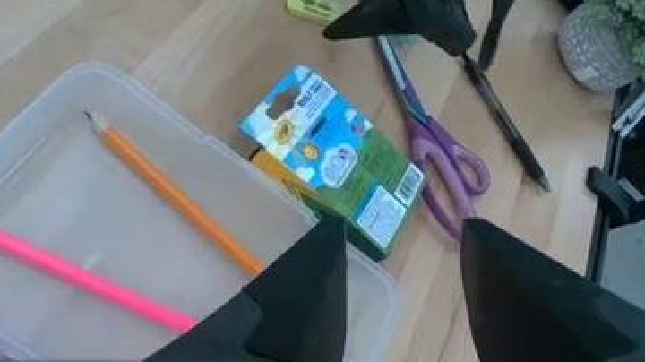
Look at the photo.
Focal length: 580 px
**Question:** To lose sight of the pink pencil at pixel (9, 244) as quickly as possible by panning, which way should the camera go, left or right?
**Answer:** right

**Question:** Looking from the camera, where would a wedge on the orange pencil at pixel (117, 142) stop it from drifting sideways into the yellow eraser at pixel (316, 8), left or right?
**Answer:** right

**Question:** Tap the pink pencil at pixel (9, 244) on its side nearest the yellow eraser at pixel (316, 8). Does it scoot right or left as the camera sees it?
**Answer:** left

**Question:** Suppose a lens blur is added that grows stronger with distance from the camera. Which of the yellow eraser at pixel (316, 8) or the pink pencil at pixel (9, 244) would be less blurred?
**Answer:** the pink pencil

